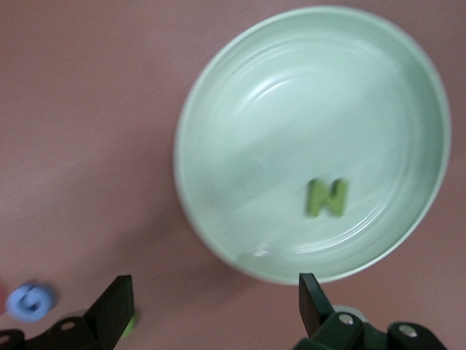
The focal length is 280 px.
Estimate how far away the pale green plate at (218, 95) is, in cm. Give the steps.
Actual size ~ 19.8 cm
Edges: (228, 263), (396, 28)
Apparent size = sqrt((396 - 228)**2 + (263 - 28)**2) = 289 px
Depth = focal length * actual size / apparent size = 280 * 19.8 / 289 = 19.2 cm
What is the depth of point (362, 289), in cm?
26.0
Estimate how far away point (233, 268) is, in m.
0.245
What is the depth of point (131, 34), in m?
0.197
